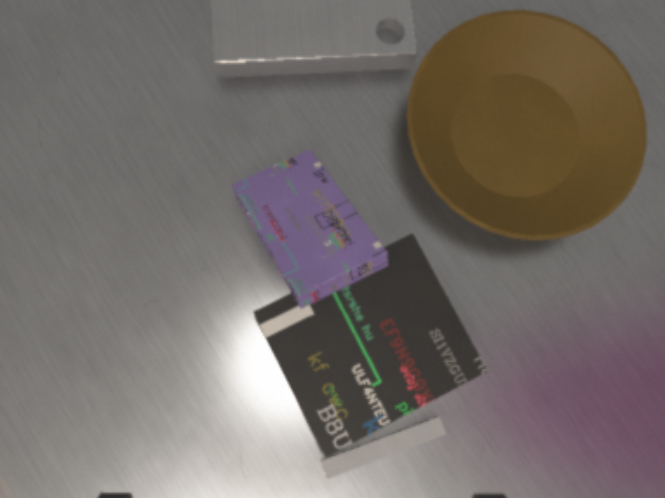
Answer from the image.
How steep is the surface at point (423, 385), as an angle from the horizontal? About 0 degrees
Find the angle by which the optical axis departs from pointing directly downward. About 15 degrees
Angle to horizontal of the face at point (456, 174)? About 29 degrees
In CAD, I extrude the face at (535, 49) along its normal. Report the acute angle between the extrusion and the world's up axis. About 32 degrees
